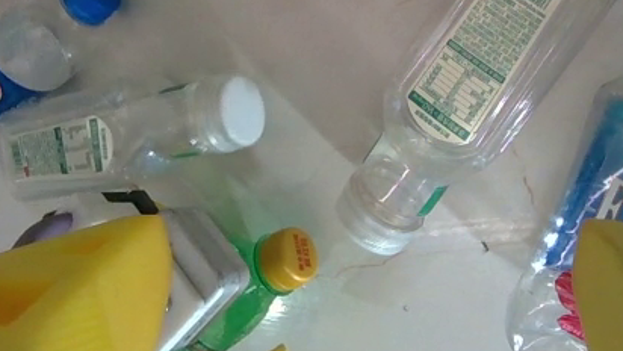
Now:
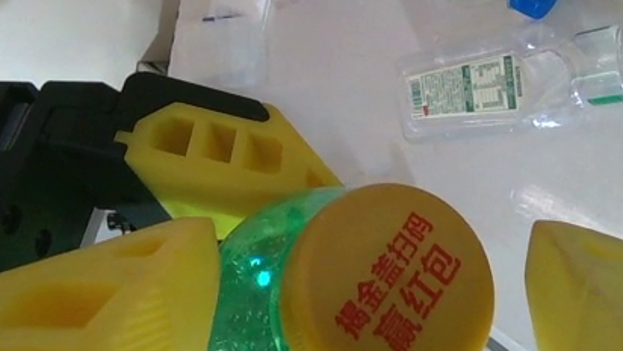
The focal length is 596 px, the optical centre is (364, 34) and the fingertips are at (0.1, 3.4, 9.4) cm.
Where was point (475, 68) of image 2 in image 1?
[66, 131]
